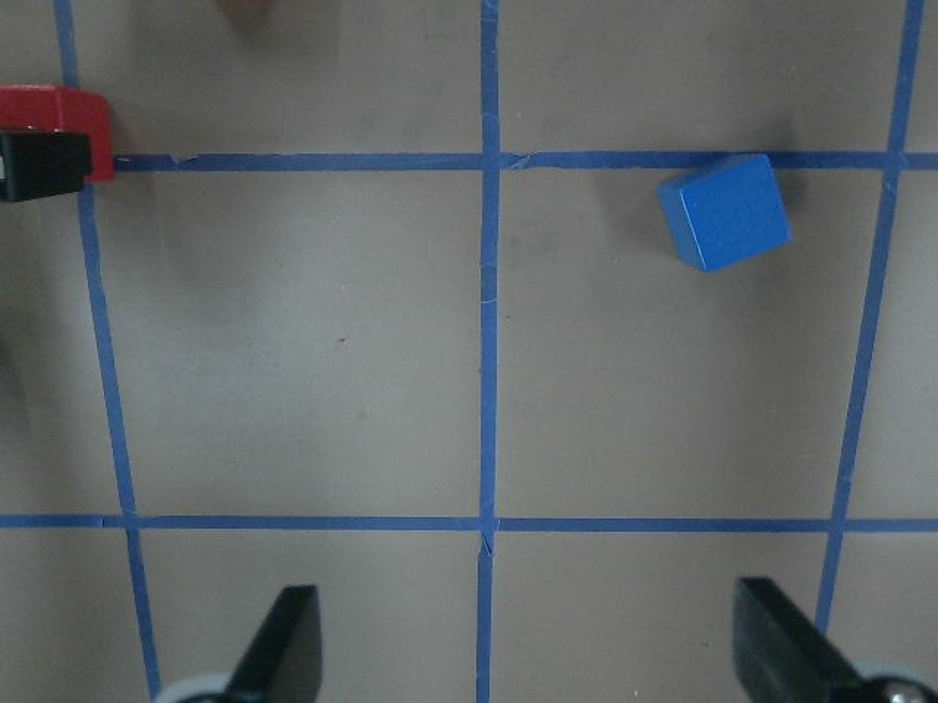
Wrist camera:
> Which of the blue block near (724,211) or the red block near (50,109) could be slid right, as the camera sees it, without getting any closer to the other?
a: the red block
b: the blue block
b
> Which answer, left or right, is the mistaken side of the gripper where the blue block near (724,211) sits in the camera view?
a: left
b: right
a
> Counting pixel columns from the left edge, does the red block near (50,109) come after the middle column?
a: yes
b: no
b
